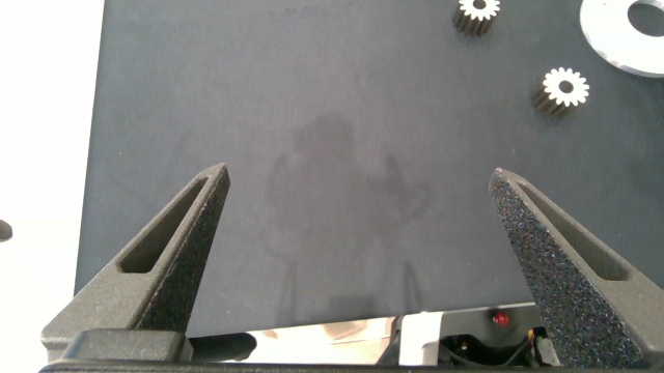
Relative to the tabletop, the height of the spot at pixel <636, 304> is 25 cm.
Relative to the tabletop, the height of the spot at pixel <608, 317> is 25 cm.
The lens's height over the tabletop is 33 cm.
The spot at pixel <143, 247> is 24 cm above the tabletop.
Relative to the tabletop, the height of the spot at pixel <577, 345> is 24 cm.
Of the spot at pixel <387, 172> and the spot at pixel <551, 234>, the spot at pixel <387, 172> is lower.
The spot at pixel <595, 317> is 25 cm above the tabletop.
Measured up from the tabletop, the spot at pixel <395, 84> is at 0 cm.
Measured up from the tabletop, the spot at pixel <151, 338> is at 26 cm.
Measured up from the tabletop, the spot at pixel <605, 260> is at 24 cm.
